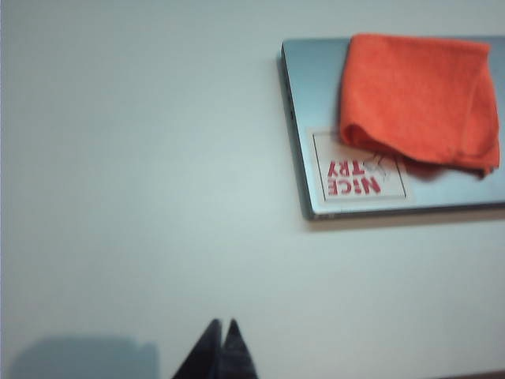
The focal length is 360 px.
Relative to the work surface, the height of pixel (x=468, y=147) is 35 mm.
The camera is 306 mm above the work surface.
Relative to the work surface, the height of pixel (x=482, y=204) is 18 mm.
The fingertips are 204 mm off the work surface.
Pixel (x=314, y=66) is 23 mm above the work surface.
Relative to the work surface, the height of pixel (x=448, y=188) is 20 mm.
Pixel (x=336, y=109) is 22 mm above the work surface.
